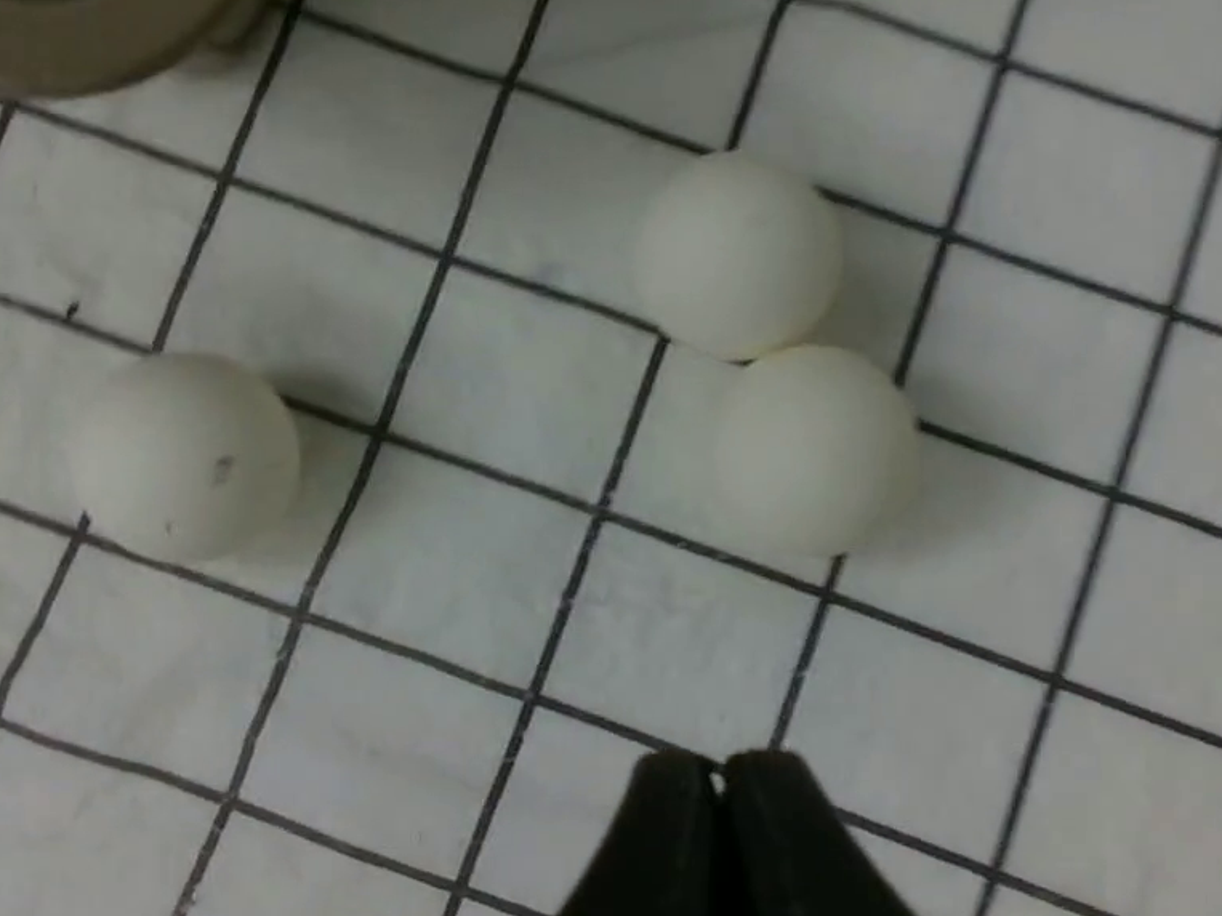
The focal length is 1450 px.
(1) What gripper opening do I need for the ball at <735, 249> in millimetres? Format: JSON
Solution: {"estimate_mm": 42}
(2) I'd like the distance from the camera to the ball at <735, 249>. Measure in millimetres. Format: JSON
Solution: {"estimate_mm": 292}
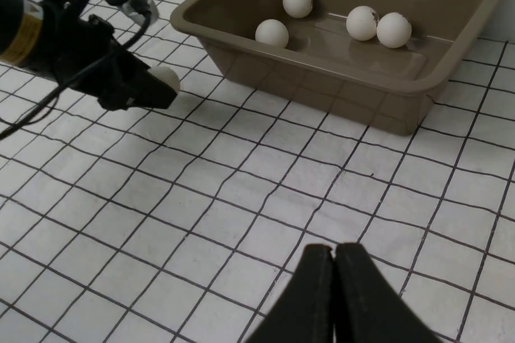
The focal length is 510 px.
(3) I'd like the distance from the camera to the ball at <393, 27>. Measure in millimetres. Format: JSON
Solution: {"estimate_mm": 594}
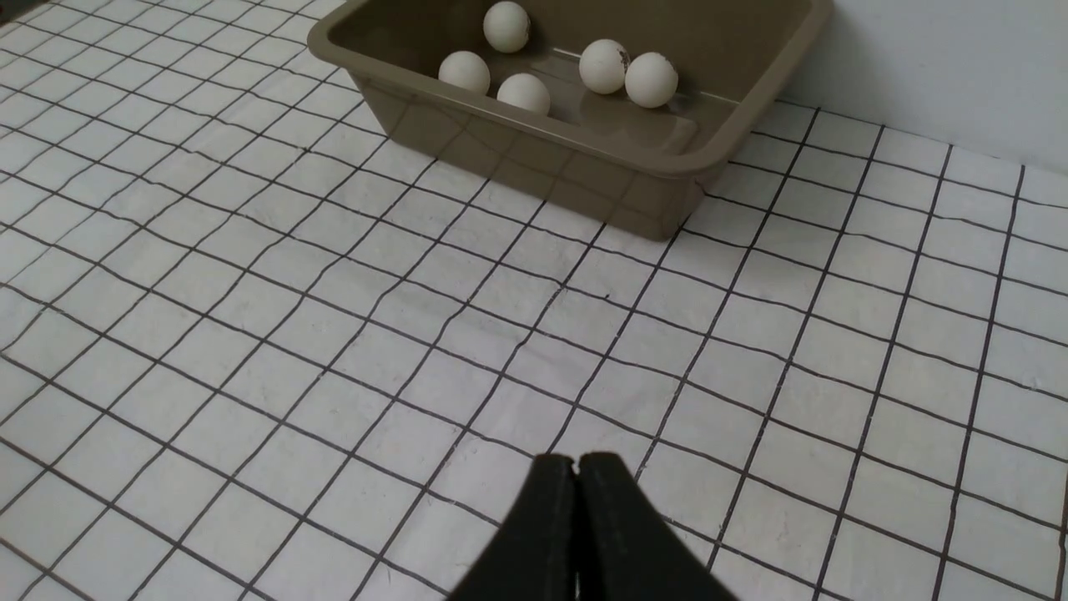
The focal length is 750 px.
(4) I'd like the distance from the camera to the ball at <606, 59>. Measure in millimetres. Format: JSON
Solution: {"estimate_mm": 593}
